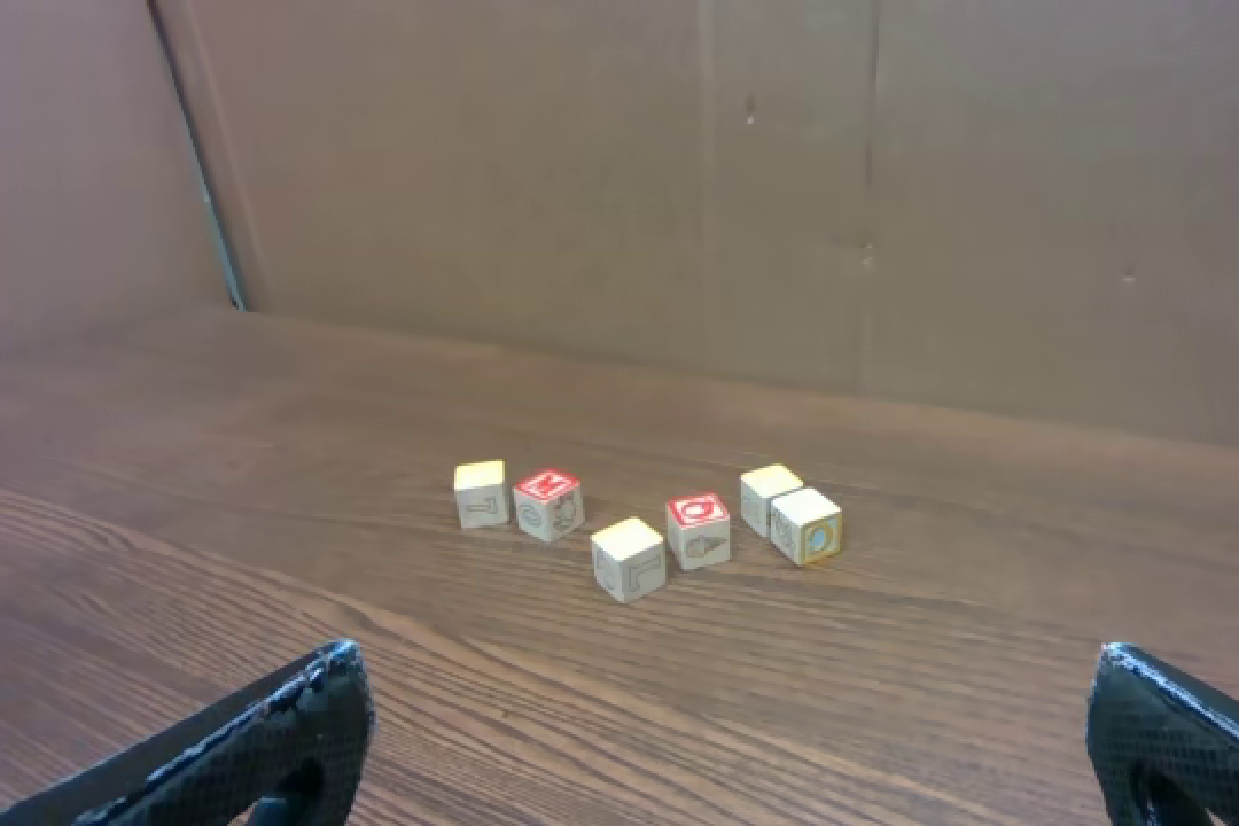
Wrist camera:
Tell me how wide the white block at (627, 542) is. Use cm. Looks like 4.2 cm.
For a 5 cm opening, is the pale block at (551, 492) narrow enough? Yes
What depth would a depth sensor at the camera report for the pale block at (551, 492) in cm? I'd say 45.2 cm.
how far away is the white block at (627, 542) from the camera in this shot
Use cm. Roughly 40.3 cm.
